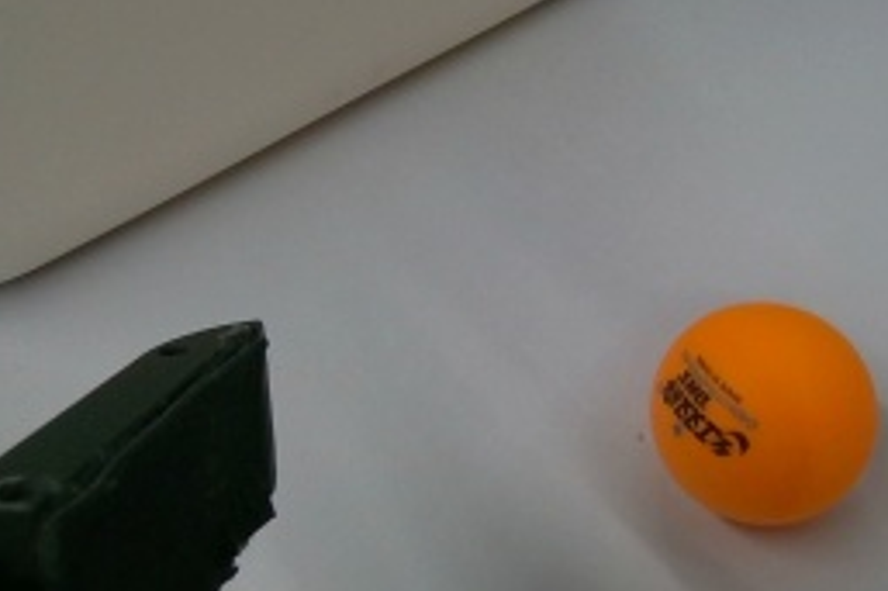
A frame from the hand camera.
The estimated width of the ball at pixel (768,413) is 3.8 centimeters.
The photo places the ball at pixel (768,413) at a depth of 12.1 centimeters.
